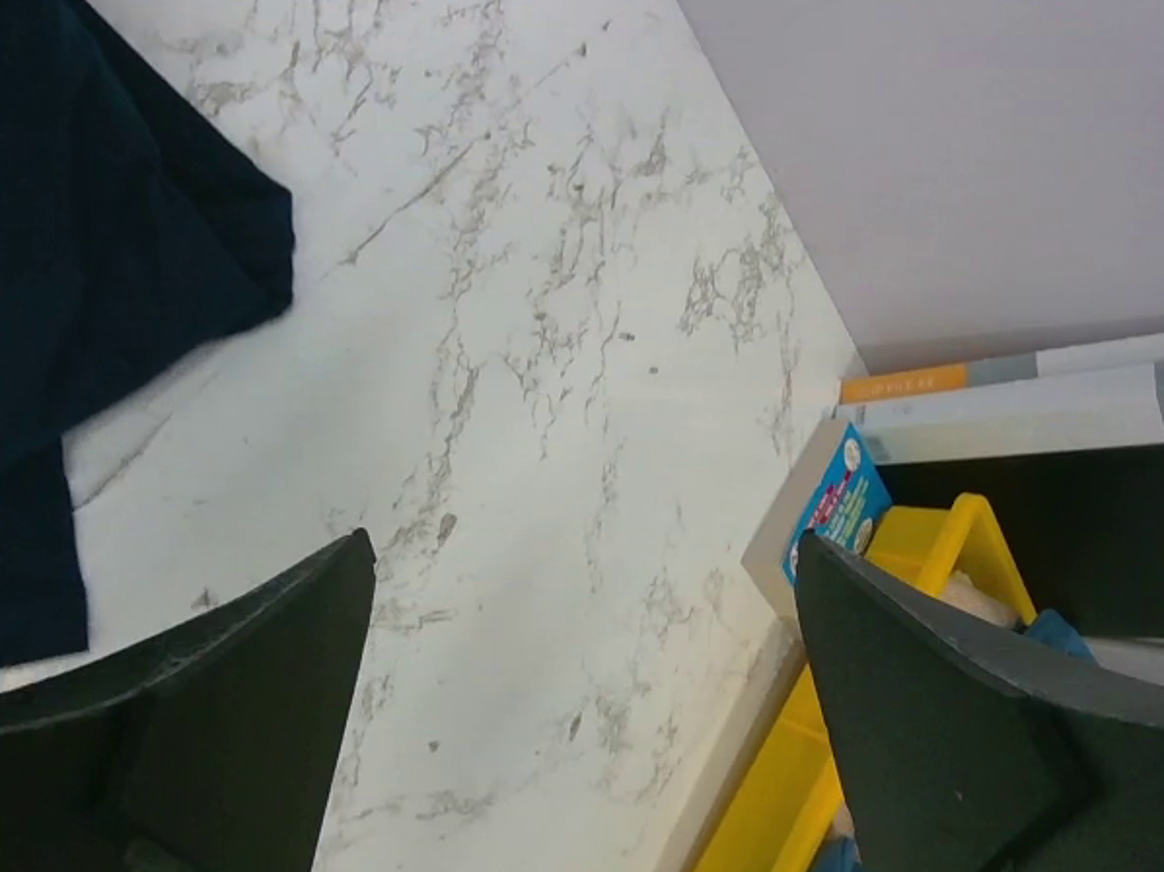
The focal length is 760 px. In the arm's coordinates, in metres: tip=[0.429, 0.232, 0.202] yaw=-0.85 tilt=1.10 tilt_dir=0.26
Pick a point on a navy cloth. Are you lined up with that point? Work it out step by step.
Navy cloth: pixel (135, 242)
Where the gripper would land if lowered vertically: (264, 522)
Gap right in the picture ≈ -0.050 m
Gap up in the picture ≈ 0.092 m
Picture right, in the arm's axes = (cos(yaw), sin(yaw)) = (cos(-0.85), sin(-0.85)) = (0.660, -0.751)
Picture up, in the arm's axes = (-sin(yaw), cos(yaw)) = (0.751, 0.660)
Move = gap right × picture right + gap up × picture up = -0.050 × (0.660, -0.751) + 0.092 × (0.751, 0.660) = (0.036, 0.098) m
New position = tip + move = (0.429, 0.232) + (0.036, 0.098) = (0.465, 0.330) m
Length of the move = √(0.036² + 0.098²) = 0.104 m
Lined up (within 0.02 m)? 0.104 ≥ 0.02, so no
